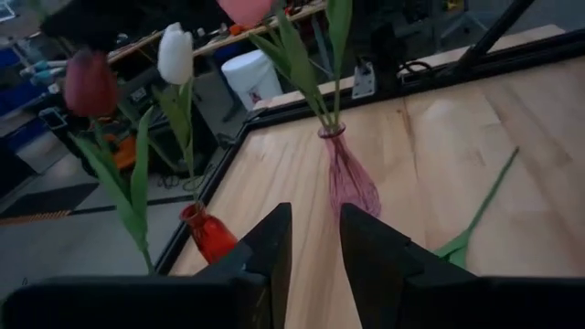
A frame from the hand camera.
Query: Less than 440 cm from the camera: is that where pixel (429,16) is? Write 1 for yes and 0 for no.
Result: 1
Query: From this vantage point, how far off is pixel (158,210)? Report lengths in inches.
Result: That's 88.0 in.
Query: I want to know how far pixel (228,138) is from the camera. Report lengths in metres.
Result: Maybe 0.735 m.
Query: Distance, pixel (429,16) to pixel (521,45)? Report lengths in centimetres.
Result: 249.4 cm
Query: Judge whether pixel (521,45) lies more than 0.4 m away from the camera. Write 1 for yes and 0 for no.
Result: 1
